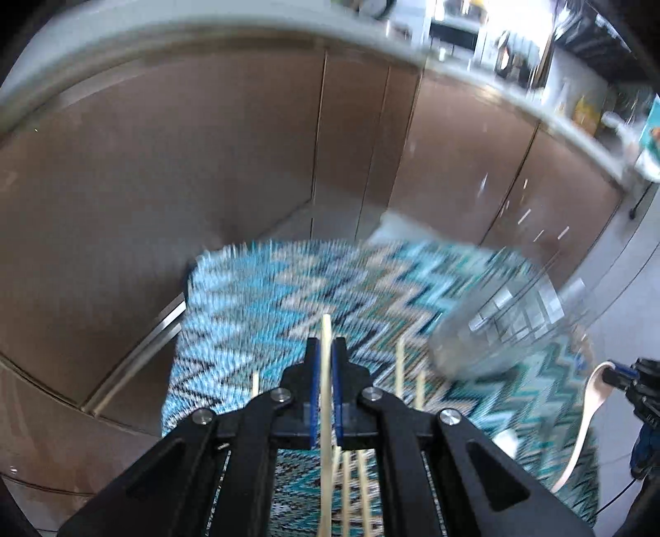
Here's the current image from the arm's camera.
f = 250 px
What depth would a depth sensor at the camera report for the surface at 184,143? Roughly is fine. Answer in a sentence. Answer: From where the picture was taken, the surface at 184,143 is about 21 centimeters away.
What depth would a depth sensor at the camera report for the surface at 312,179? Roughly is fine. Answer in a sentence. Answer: From where the picture was taken, the surface at 312,179 is about 47 centimeters away.
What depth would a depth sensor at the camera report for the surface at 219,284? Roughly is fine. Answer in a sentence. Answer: From where the picture was taken, the surface at 219,284 is about 30 centimeters away.
